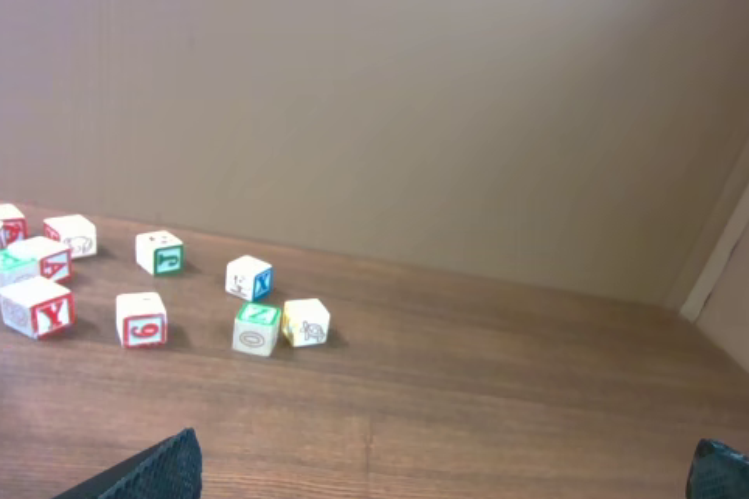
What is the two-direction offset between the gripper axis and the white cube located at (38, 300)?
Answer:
29.2 centimetres to the left, 9.1 centimetres down
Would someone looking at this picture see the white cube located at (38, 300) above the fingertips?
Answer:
yes
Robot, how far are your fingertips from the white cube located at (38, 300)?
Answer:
39.1 centimetres
